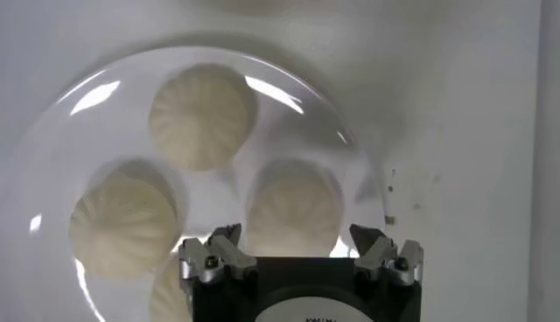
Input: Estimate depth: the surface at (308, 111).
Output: Around 248 mm
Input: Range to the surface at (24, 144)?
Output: Around 218 mm
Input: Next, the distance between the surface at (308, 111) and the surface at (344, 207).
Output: Around 92 mm
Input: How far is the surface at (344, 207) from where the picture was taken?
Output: Around 259 mm
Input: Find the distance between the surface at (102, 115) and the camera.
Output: Around 232 mm
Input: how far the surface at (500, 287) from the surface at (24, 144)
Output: Around 439 mm
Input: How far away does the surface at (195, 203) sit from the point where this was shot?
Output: Around 253 mm
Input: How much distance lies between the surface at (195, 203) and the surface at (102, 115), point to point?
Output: Around 104 mm
